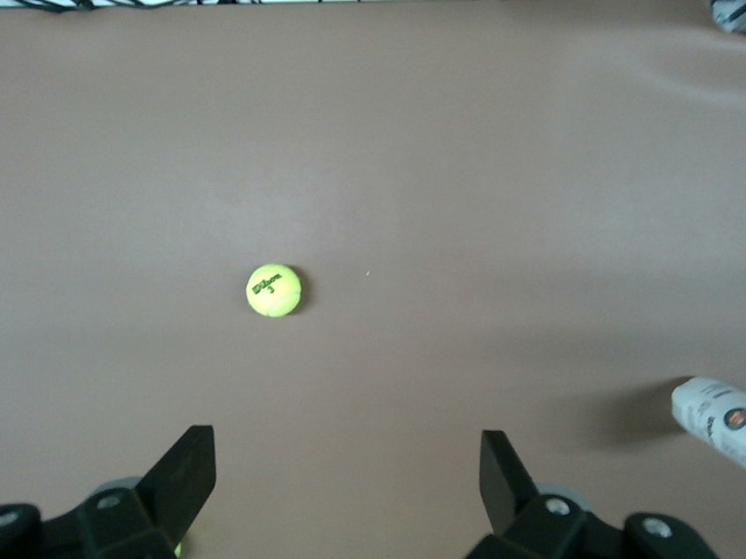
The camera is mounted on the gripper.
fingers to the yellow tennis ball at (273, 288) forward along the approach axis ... 40.3 centimetres
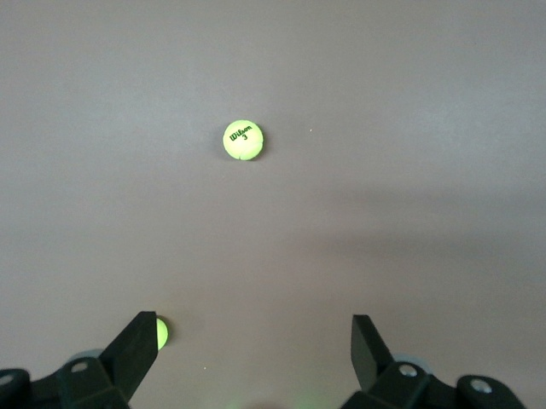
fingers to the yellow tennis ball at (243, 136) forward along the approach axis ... 40.1 centimetres
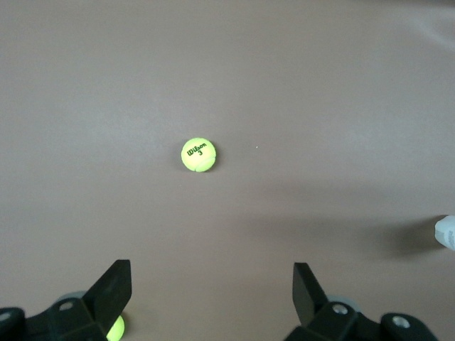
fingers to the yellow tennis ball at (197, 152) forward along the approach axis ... 37.4 centimetres
